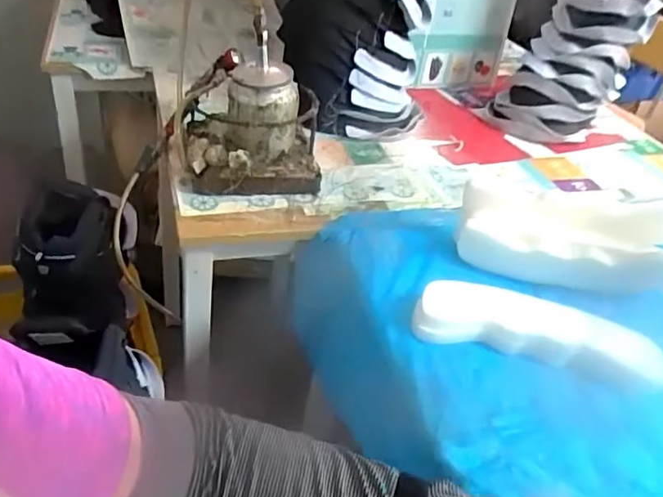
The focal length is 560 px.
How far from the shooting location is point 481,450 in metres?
0.556

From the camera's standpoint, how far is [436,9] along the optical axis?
1178mm

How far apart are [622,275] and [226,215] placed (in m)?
0.532

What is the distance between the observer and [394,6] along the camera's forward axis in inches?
37.77

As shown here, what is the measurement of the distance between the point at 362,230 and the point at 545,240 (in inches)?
9.75

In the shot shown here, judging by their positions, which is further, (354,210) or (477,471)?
(354,210)

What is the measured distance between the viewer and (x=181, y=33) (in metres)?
1.205

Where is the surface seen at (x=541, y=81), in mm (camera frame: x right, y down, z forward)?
(426, -341, 1171)

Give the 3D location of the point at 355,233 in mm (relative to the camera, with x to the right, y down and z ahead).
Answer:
(34, -22, 821)

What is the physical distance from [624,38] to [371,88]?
1.673 feet

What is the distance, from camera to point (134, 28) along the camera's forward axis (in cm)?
120.4

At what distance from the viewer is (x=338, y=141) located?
3.350 feet

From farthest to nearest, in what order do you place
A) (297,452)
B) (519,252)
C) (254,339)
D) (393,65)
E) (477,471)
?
(254,339) → (393,65) → (519,252) → (477,471) → (297,452)

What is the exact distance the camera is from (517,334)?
68.9 cm

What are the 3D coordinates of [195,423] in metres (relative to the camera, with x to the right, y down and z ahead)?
(-0.097, 0.124, 0.393)

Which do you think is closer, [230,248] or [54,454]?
[54,454]

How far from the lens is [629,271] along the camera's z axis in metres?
0.738

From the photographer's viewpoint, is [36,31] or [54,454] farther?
[36,31]

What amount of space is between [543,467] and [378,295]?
0.921 feet

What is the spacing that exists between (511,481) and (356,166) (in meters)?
0.574

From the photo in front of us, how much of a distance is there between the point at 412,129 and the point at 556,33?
1.225 ft

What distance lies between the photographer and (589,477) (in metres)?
0.550

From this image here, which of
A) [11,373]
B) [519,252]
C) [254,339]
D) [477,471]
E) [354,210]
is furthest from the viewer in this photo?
[254,339]
